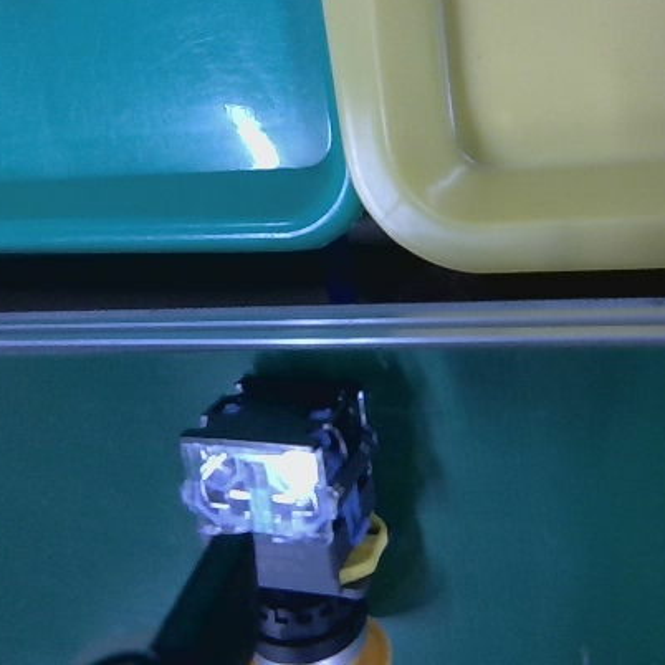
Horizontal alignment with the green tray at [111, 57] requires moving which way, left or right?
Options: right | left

left

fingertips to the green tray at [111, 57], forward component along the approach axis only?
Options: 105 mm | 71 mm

105 mm

